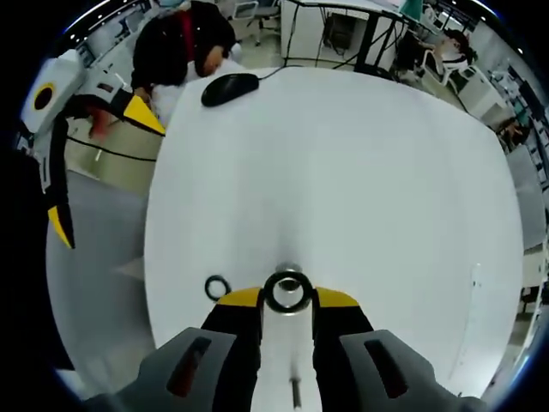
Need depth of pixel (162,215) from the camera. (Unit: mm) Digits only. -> 224
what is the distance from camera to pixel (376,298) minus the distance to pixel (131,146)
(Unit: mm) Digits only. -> -832
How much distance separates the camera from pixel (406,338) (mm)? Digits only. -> 171
